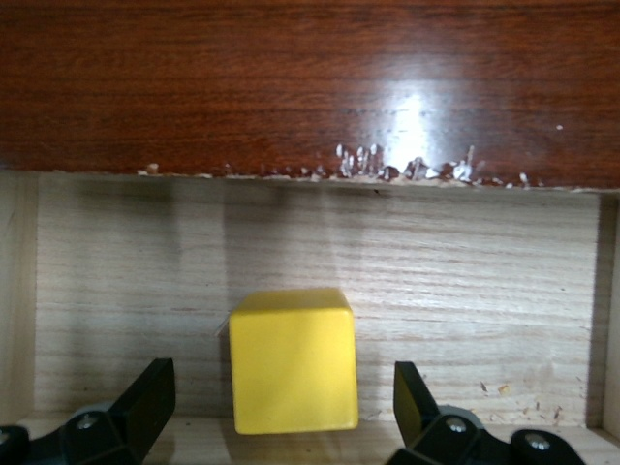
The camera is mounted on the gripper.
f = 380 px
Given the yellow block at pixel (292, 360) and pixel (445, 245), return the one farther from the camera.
pixel (445, 245)
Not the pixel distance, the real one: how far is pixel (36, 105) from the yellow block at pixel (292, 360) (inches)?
approx. 4.7 inches
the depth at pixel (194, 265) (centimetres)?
approx. 19.3 centimetres
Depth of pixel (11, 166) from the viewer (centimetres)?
approx. 10.6 centimetres
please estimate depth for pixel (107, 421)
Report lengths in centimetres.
approx. 10.7 centimetres
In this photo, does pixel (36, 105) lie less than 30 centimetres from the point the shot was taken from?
yes
